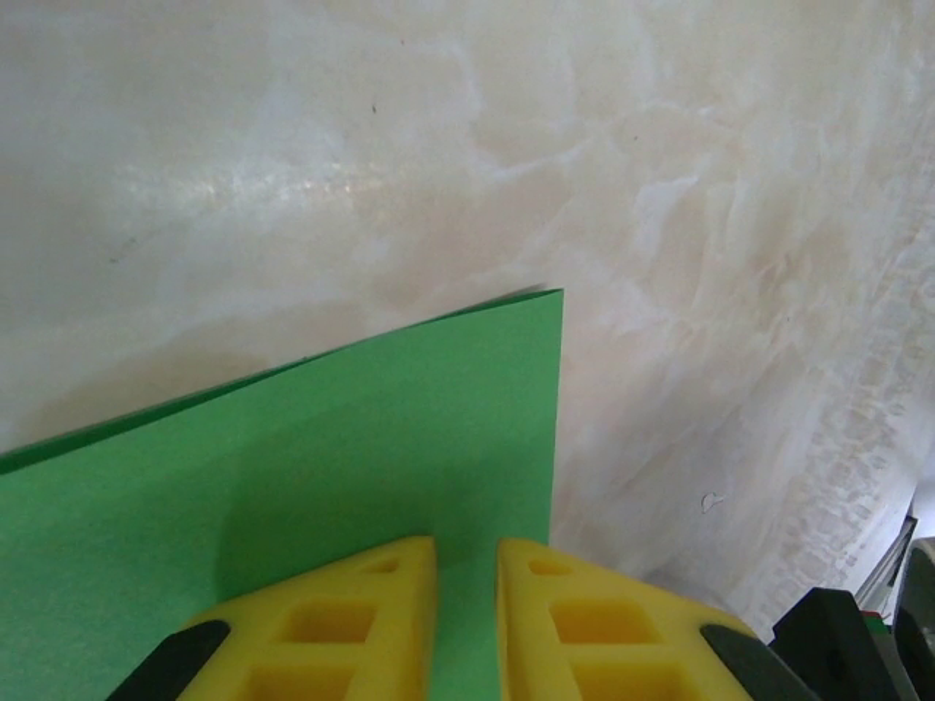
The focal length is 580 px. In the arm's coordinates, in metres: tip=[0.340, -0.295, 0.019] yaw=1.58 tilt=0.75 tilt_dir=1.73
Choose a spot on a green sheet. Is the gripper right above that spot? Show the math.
Green sheet: at (170, 510)
Where the gripper would land: (452, 557)
Error right in the image ≈ -0.040 m
Error up in the image ≈ 0.027 m
Image right, in the arm's axes = (cos(yaw), sin(yaw)) = (cos(1.58), sin(1.58)) = (-0.009, 1.000)
Image up, in the arm's axes = (-sin(yaw), cos(yaw)) = (-1.000, -0.009)
Move = error right × image right + error up × image up = -0.040 × (-0.009, 1.000) + 0.027 × (-1.000, -0.009) = (-0.027, -0.040) m
New position = tip + move = (0.340, -0.295) + (-0.027, -0.040) = (0.313, -0.335) m
Distance to move = √((-0.027)² + (-0.040)²) = 0.048 m
Lined up (within 0.02 m)? 0.048 ≥ 0.02, so no
